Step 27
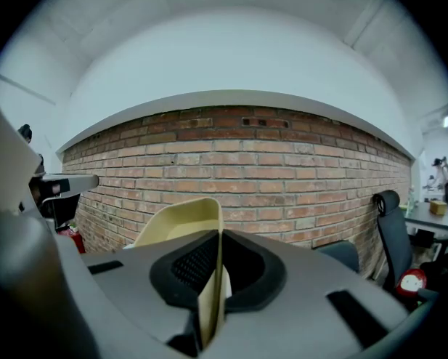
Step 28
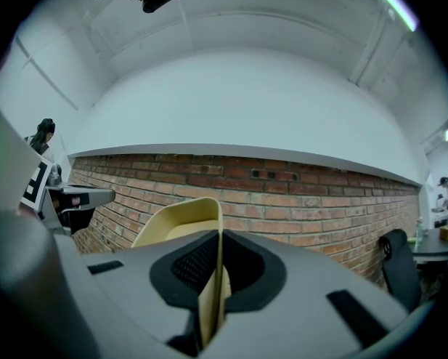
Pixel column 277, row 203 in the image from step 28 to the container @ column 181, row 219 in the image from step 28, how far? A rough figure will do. Just about 41 cm.
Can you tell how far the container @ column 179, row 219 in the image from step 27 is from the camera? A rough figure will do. Roughly 16 cm.
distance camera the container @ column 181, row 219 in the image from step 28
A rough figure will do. 16 cm, roughly.
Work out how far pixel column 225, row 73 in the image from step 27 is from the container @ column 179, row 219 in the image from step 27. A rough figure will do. About 50 cm apart.
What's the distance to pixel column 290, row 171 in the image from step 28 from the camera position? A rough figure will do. Roughly 48 cm from the viewpoint.
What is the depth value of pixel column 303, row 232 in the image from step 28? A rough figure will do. 39 cm, roughly.
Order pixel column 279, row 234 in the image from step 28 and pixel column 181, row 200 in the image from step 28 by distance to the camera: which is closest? Pixel column 279, row 234 in the image from step 28.
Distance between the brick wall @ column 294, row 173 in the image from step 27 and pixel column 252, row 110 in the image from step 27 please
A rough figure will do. Just about 34 cm.
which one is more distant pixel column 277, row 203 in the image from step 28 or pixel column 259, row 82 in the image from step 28 Pixel column 259, row 82 in the image from step 28 is the more distant one.
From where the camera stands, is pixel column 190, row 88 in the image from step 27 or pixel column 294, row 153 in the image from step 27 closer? Pixel column 190, row 88 in the image from step 27 is closer.
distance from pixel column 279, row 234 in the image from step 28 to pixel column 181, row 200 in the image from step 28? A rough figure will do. I'd say 45 cm.
